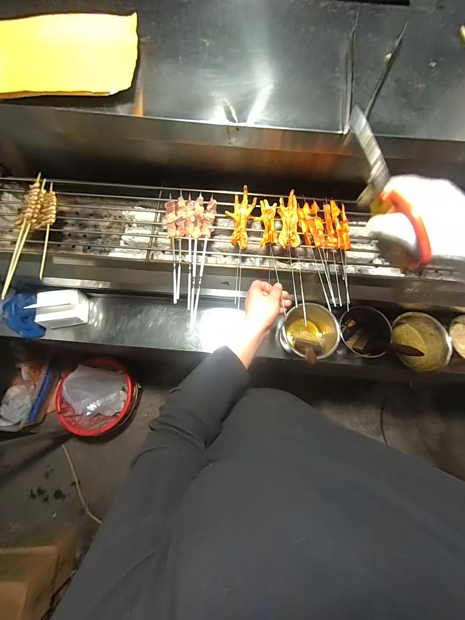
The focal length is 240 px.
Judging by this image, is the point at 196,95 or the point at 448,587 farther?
the point at 196,95

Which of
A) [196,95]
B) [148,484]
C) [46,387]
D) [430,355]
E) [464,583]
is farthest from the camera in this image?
[46,387]

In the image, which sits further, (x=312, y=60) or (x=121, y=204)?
(x=121, y=204)

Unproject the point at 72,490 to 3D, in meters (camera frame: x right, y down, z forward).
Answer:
(-0.838, 0.948, 1.258)

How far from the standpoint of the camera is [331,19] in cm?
49.3

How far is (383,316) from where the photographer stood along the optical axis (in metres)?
0.625

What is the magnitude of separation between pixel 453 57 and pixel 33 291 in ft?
3.651

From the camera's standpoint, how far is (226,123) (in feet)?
1.338

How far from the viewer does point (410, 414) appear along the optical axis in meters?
1.430

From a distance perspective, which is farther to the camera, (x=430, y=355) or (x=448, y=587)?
(x=430, y=355)

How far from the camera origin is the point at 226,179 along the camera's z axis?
0.669 m

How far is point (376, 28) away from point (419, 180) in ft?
1.602

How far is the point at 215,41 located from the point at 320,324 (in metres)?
0.677

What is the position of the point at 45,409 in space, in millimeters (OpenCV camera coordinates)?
(-879, 467, 1127)

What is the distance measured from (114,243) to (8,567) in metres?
1.555

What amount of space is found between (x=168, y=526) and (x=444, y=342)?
0.755 metres

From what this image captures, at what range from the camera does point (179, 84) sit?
1.441 feet

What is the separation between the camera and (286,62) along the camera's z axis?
45.4 centimetres

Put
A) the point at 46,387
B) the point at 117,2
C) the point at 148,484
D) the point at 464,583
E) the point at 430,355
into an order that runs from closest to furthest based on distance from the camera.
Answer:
1. the point at 464,583
2. the point at 148,484
3. the point at 117,2
4. the point at 430,355
5. the point at 46,387

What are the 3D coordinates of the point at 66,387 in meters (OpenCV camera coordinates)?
(-0.757, 0.354, 1.093)

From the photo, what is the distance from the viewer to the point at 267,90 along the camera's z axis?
43.6 centimetres

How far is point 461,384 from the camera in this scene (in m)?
1.301

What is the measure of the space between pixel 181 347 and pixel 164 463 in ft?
1.364
